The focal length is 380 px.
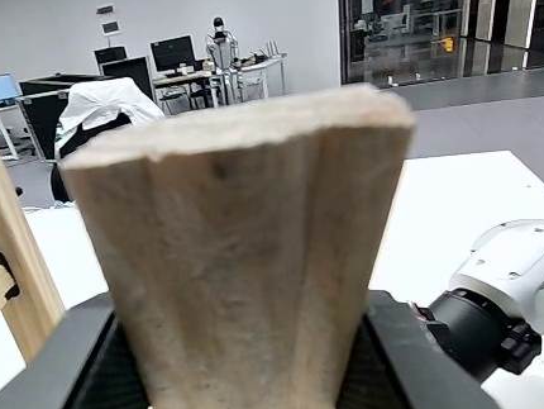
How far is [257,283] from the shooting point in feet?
0.20

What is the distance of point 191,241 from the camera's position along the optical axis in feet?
0.19

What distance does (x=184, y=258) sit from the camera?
0.196 feet

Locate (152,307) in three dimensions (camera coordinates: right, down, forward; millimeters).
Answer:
(-21, 18, 63)

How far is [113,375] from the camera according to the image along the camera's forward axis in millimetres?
60

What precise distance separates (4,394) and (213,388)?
0.04m

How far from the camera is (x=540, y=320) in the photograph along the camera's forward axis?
21.5 centimetres

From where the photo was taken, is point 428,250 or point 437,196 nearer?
point 428,250

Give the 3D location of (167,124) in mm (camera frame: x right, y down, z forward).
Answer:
(-17, -13, 65)

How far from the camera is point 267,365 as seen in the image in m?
0.07

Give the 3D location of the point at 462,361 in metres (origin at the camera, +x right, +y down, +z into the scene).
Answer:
(0.102, 0.085, 0.206)

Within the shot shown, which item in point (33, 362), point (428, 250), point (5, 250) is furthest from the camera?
point (428, 250)

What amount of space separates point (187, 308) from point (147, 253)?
0.46 inches

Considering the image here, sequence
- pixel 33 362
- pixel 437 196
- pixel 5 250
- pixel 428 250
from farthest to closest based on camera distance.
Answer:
pixel 437 196
pixel 428 250
pixel 5 250
pixel 33 362

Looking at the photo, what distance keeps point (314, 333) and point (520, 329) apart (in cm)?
19.7

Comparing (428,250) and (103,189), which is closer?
(103,189)

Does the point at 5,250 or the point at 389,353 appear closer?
the point at 389,353

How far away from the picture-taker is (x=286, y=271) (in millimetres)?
62

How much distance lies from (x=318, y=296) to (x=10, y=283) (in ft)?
0.61

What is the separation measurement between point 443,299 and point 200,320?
8.20 inches

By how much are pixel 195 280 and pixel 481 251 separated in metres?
0.23

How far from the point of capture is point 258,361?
67mm

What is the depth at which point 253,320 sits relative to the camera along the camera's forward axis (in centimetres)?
6.4
